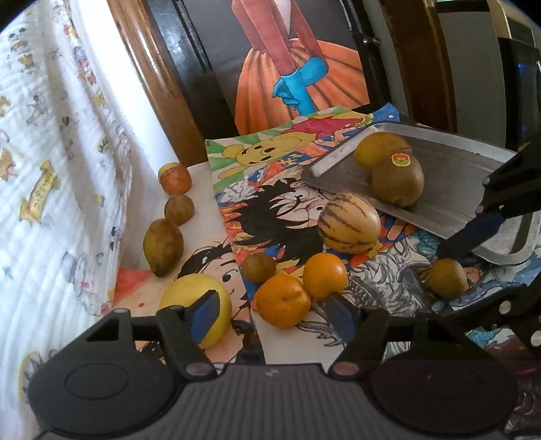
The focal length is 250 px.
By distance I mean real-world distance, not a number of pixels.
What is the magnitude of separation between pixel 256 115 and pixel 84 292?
76.5 centimetres

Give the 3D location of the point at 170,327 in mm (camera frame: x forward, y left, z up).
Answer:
(80, 37, -33)

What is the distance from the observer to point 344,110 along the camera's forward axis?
566 millimetres

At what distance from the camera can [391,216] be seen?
8.87 inches

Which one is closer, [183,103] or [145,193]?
[145,193]

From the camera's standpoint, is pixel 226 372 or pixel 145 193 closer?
pixel 226 372

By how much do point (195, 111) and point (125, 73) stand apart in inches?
11.84

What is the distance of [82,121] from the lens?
0.773ft

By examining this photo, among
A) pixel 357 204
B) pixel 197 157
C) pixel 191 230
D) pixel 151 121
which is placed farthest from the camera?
pixel 197 157

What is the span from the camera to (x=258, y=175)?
0.390 meters

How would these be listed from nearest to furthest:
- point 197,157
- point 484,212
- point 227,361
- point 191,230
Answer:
1. point 484,212
2. point 227,361
3. point 191,230
4. point 197,157

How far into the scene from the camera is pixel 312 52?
726mm

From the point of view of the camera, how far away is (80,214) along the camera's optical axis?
0.189 metres

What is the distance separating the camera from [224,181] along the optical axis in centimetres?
44.3

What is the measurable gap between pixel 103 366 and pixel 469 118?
3.228 feet

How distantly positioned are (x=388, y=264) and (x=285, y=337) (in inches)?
3.80

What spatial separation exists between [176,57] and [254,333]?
0.784m

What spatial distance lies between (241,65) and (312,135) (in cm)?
42.1

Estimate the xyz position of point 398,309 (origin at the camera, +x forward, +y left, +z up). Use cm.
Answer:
(14.8, -8.4, -5.0)

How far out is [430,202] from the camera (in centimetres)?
21.8

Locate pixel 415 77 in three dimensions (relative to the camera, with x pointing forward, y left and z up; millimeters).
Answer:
(721, -558, 615)

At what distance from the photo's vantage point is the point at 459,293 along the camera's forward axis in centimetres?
12.7

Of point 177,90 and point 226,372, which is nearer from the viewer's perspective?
point 226,372
